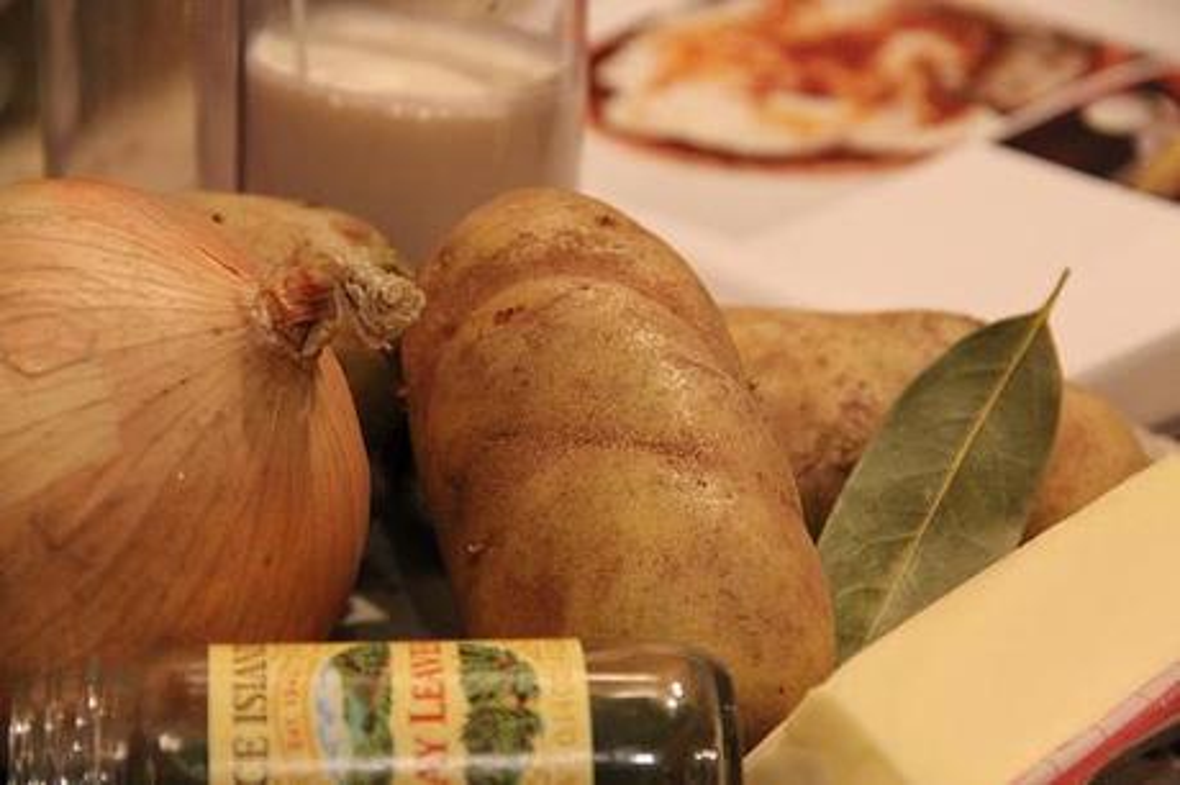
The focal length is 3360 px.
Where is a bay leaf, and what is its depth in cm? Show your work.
Pixel: (942, 475)
Edges: (840, 655), (1060, 280)
Span in pixels = √((1060 - 840)² + (655 - 280)²) = 435 px
True span ≈ 7.3 cm
Distance from the camera = focal length · true span / span in pixels = 3360 · 7.3 / 435 = 56.4 cm
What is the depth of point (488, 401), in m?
0.524
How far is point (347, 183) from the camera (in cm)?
65.7
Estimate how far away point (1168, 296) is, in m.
0.723
